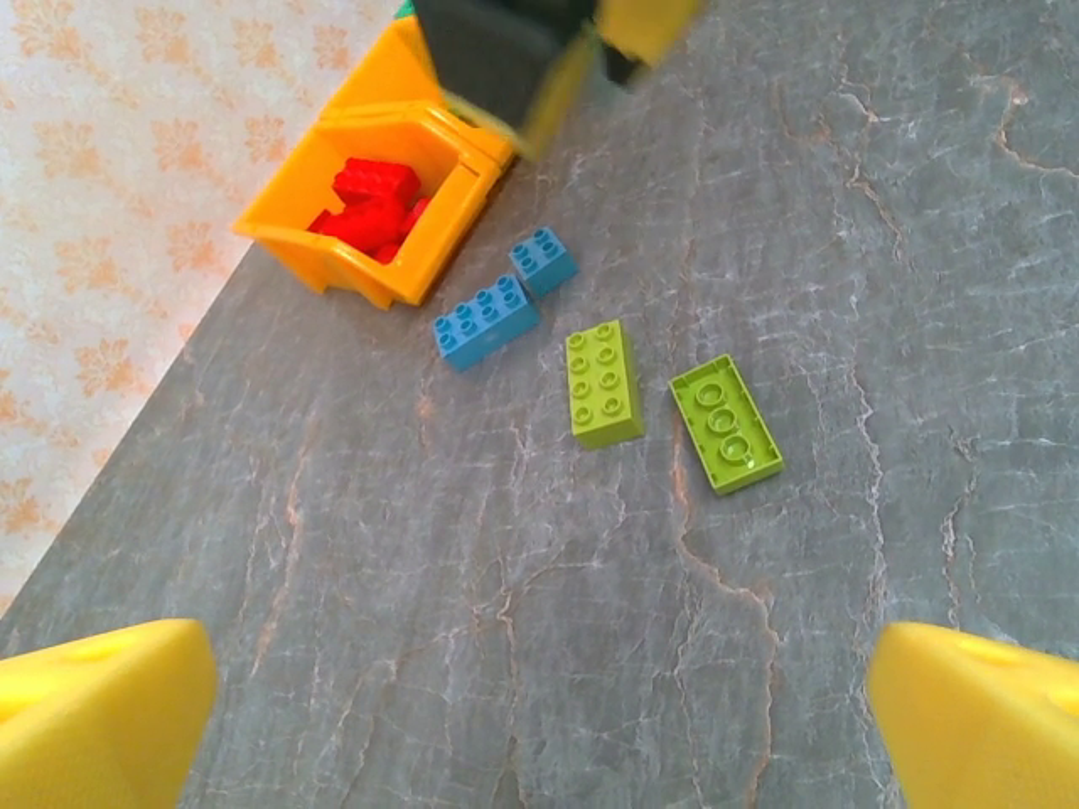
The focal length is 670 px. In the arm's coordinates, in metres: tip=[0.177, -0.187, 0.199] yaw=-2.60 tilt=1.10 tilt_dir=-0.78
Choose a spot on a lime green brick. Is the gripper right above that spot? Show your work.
Lime green brick: pixel (732, 439)
Going straight down, the gripper lands at: (785, 768)
Gap right in the image ~ 0.006 m (as if seen from straight overhead; perspective puts the point's pixel left of the landing spot)
Gap up in the image ~ 0.131 m
Image right, in the arm's axes = (cos(yaw), sin(yaw)) = (cos(-2.60), sin(-2.60)) = (-0.857, -0.516)
Image up, in the arm's axes = (-sin(yaw), cos(yaw)) = (0.516, -0.857)
Move = gap right * image right + gap up * image up = 0.006 * (-0.857, -0.516) + 0.131 * (0.516, -0.857) = (0.062, -0.115) m
New position = tip + move = (0.177, -0.187) + (0.062, -0.115) = (0.239, -0.302) m
Length of the move = sqrt(0.062**2 + (-0.115)**2) = 0.131 m
Lined up (within 0.02 m)? 0.131 >= 0.02, so no
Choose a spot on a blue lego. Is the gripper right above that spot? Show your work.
Blue lego: pixel (499, 312)
Going straight down, the gripper lands at: (785, 768)
Gap right in the image ~ -0.113 m
Gap up in the image ~ 0.250 m
Image right, in the arm's axes = (cos(yaw), sin(yaw)) = (cos(-2.60), sin(-2.60)) = (-0.857, -0.516)
Image up, in the arm's axes = (-sin(yaw), cos(yaw)) = (0.516, -0.857)
Move = gap right * image right + gap up * image up = -0.113 * (-0.857, -0.516) + 0.250 * (0.516, -0.857) = (0.226, -0.156) m
New position = tip + move = (0.177, -0.187) + (0.226, -0.156) = (0.403, -0.343) m
Length of the move = sqrt(0.226**2 + (-0.156)**2) = 0.275 m
Lined up (within 0.02 m)? 0.275 >= 0.02, so no
